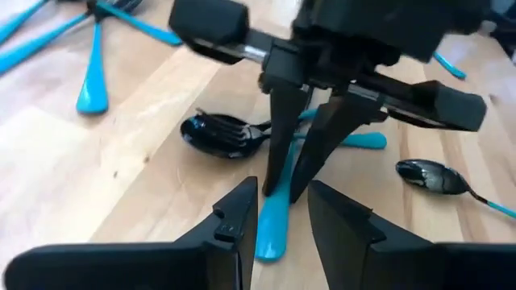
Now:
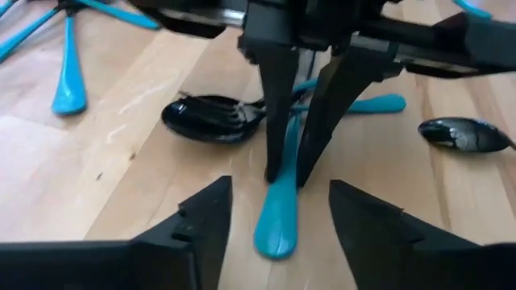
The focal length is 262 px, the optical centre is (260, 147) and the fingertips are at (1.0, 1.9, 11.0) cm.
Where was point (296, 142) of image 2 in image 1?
[291, 165]
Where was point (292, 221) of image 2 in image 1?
[283, 231]
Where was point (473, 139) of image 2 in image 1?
[440, 181]
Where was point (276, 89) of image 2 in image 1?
[284, 120]
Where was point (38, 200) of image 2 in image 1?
[58, 189]
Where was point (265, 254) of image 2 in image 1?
[259, 258]
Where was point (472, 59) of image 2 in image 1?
[438, 117]
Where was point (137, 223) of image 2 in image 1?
[147, 222]
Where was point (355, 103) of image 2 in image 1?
[347, 138]
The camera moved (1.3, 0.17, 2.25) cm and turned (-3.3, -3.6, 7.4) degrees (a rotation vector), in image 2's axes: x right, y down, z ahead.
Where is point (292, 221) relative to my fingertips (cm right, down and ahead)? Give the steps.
Same point in image 1: (283, 231)
Lens distortion: small
Without the rotation = (283, 231) rotated by (3.3, 3.6, -7.4) degrees = (309, 211)
Shift in x = 309 - 292 = 17 px
Pixels from centre = 309 - 260 = 49 px
Depth = (focal length × move right - pixels from centre × move ahead) / shift = (262 × 1.3 - 49 × 2.25) / 17 = (340.6 - 110.25) / 17 = 230.35 / 17 = 13.5 cm
Right of the camera = (x - centre x) × depth / focal length = (292 - 260) × 13.5 / 262 = 1.6 cm
Down from the camera = (y - centre y) × depth / focal length = (221 - 147) × 13.5 / 262 = 3.8 cm
From the fingertips = (right, down, depth) - fingertips = (1.6, 3.8, 13.5) - (1.0, 1.9, 11.0) = (0.6, 1.9, 2.5) cm
Would the fingertips close on that exact spot? no
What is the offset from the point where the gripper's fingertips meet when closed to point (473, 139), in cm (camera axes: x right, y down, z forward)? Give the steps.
Same point in image 1: (440, 181)
Lens distortion: small
Without the rotation = (440, 181) rotated by (3.3, 3.6, -7.4) degrees = (467, 142)
Shift in x = 467 - 473 = -6 px, too small to triangulate
Depth by eye ≈ 17.7 cm
Right of the camera ≈ 14.6 cm
Down from the camera ≈ -0.5 cm
From the fingertips = (right, down, depth) - fingertips = (14.6, -0.5, 17.7) - (1.0, 1.9, 11.0) = (13.6, -2.4, 6.7) cm
Would the fingertips close on that exact spot? no
